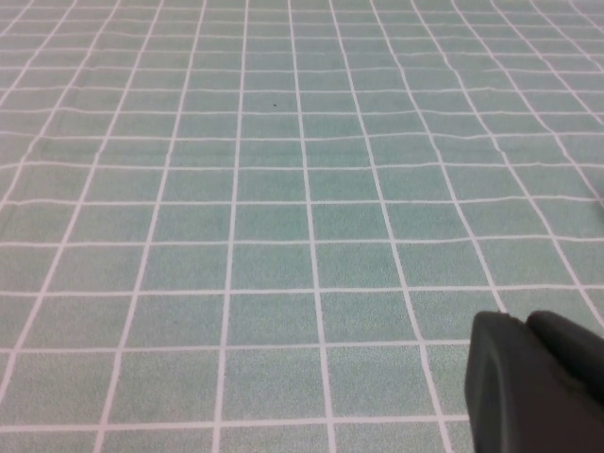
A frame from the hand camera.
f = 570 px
The distance between the lens and the spot at pixel 176,398 is 25.3 cm.
The distance between the lens and the spot at pixel 460,375 is 26.4 cm.
The spot at pixel 538,129 appears at a camera distance of 44.1 cm.
